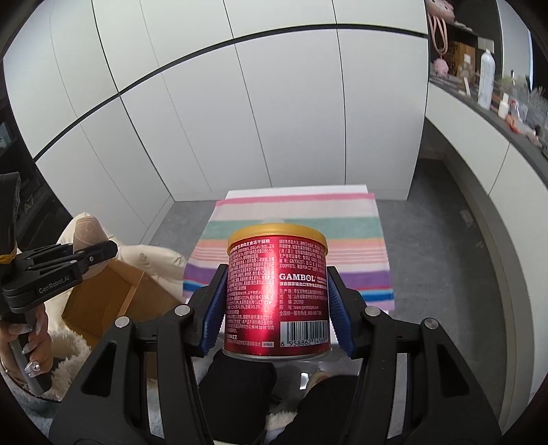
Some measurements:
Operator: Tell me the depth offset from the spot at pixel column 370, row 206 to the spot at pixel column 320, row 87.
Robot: ~18.6 cm.
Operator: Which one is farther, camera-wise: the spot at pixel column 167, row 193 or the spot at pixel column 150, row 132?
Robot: The spot at pixel column 167, row 193.
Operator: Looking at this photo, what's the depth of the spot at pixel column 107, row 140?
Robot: ~95.6 cm.
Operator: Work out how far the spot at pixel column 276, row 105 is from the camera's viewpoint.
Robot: ~95.2 cm.
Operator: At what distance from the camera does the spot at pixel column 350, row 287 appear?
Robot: ~48.6 cm.
